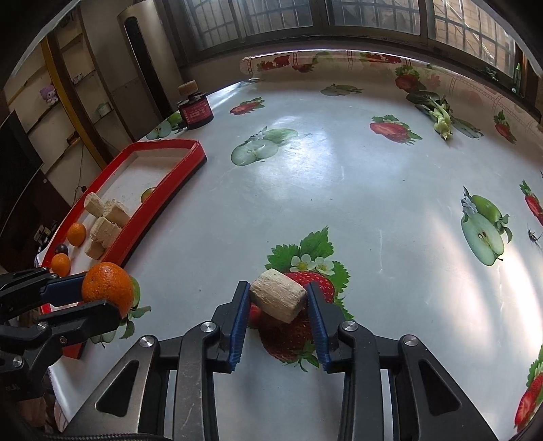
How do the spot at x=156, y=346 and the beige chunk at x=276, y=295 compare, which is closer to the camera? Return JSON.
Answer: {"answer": "spot at x=156, y=346"}
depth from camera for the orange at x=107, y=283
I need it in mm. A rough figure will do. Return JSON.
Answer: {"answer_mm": 84}
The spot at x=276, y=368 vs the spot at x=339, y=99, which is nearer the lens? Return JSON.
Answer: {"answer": "spot at x=276, y=368"}
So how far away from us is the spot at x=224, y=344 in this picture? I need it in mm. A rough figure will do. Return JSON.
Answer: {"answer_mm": 73}
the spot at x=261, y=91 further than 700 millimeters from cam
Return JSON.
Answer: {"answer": false}
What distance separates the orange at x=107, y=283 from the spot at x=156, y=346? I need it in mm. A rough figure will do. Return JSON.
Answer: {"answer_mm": 53}
